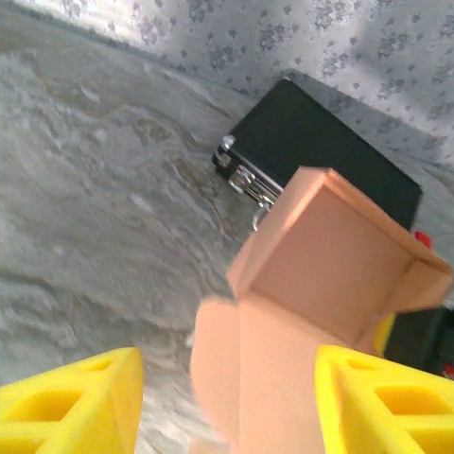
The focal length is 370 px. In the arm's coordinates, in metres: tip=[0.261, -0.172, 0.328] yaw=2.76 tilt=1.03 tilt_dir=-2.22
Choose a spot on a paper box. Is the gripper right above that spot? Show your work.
Paper box: pixel (327, 265)
Going straight down, the gripper lands at: (93, 420)
Error right in the picture: about 0.140 m
Error up in the picture: about 0.106 m
Picture right, in the arm's axes = (cos(yaw), sin(yaw)) = (cos(2.76), sin(2.76)) = (-0.928, 0.372)
Picture up, in the arm's axes = (-sin(yaw), cos(yaw)) = (-0.372, -0.928)
Move = error right * picture right + error up * picture up = 0.140 * (-0.928, 0.372) + 0.106 * (-0.372, -0.928) = (-0.169, -0.046) m
Target = tip + move = (0.261, -0.172) + (-0.169, -0.046) = (0.092, -0.218) m
Distance to move = sqrt((-0.169)^2 + (-0.046)^2) = 0.175 m
Lined up (within 0.02 m)? 0.175 >= 0.02, so no
